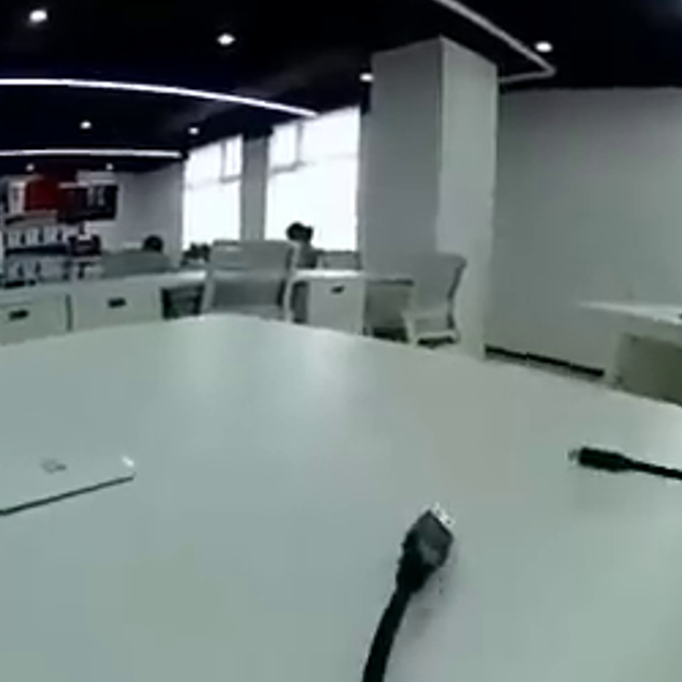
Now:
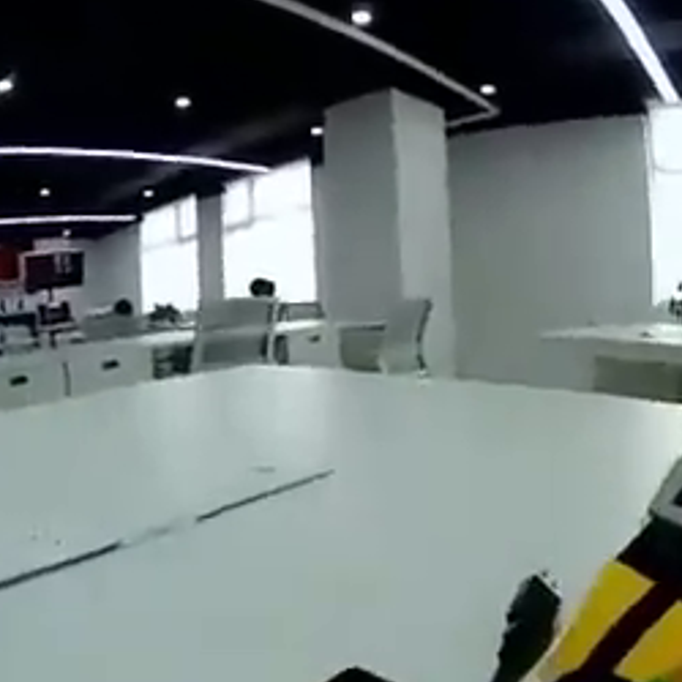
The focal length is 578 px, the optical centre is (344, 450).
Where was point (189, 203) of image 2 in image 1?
[235, 143]
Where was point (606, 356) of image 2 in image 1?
[639, 335]
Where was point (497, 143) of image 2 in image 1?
[551, 104]
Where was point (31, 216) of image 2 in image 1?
[71, 149]
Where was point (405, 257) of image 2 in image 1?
[444, 214]
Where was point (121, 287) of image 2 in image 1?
[158, 223]
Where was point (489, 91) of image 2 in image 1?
[546, 49]
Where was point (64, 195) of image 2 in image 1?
[105, 128]
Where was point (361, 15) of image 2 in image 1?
out of view
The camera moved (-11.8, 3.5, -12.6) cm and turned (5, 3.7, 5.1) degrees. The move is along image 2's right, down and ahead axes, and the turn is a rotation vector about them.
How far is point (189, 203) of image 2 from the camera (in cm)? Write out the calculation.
In image 1: (235, 143)
Lens distortion: too large to triangulate
Depth by eye ≈ 544.1 cm
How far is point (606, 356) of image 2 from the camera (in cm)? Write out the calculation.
In image 1: (639, 335)
Lens distortion: too large to triangulate
Depth by eye ≈ 201.7 cm
